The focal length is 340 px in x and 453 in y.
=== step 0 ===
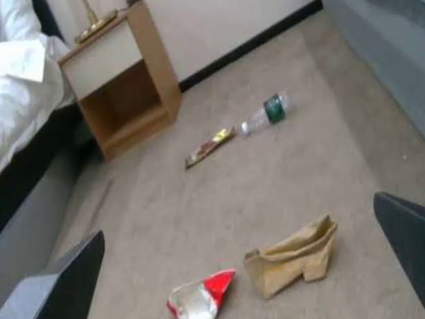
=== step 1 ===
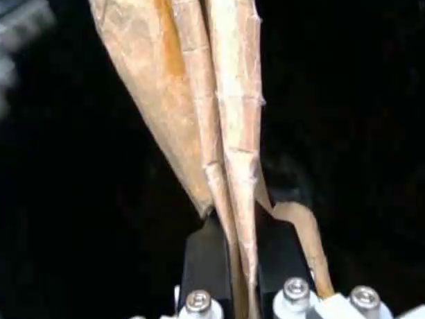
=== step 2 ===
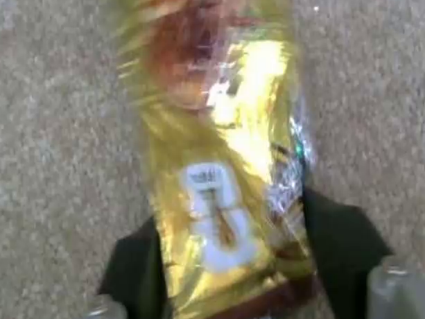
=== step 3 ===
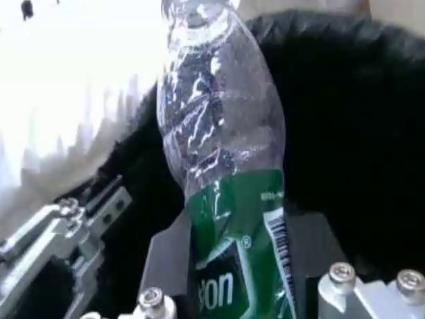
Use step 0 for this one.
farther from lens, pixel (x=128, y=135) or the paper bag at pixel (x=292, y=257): pixel (x=128, y=135)
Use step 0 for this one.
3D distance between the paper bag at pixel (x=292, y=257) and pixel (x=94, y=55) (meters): 1.23
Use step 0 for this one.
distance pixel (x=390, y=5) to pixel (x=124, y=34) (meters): 1.16
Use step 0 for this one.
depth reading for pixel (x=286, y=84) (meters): 1.31
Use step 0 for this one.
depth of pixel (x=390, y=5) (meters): 0.61
